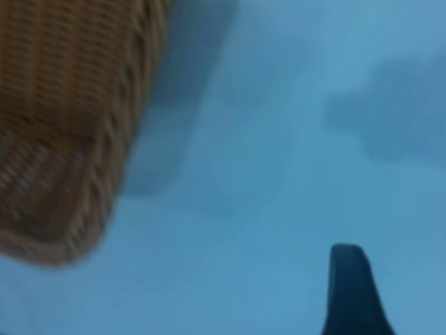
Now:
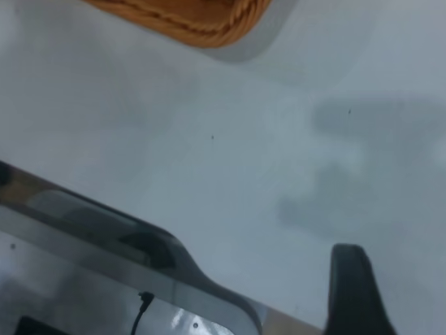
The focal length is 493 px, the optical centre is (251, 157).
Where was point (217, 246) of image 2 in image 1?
out of view
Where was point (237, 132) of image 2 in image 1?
[159, 266]
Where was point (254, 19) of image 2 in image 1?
[98, 220]
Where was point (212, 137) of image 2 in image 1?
[135, 273]
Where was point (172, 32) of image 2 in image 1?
[9, 250]
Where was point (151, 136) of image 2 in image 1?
[71, 280]
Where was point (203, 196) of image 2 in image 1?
[142, 334]
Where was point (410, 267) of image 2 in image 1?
out of view
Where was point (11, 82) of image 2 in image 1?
out of view
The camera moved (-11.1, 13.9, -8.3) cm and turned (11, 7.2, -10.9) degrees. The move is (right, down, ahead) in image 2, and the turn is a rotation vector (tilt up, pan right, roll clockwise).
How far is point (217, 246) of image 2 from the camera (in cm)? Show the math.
In image 1: out of view, so can't triangulate
Estimated depth ~ 40.0 cm
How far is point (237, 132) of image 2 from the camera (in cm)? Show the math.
In image 1: (159, 266)
Lens distortion: small
Corrected for the turn = (159, 266) rotated by (-11, -7.2, 10.9) degrees = (55, 348)
Shift in y = 348 - 132 = 216 px
Pixels from centre = 348 - 157 = 191 px
Depth = (focal length * move down - pixels from centre * move ahead) / shift = (493 * 13.9 - 191 * (-8.3)) / 216 = (6852.7 - (-1585.3)) / 216 = 8438 / 216 = 39.1 cm
